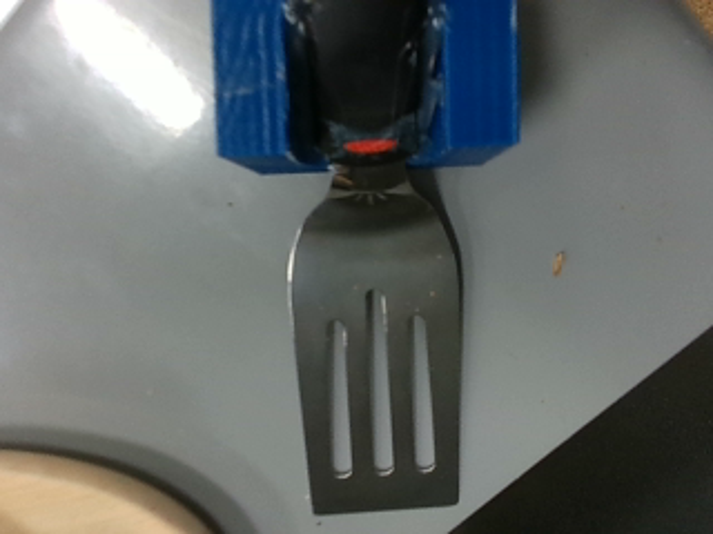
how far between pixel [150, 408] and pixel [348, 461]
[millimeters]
That's roughly 56 mm.

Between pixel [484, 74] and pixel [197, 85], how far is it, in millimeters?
Close to 73 mm.

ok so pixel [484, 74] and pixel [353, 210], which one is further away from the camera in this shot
Pixel [353, 210] is deeper.

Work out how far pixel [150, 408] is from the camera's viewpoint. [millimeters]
Close to 184 mm.

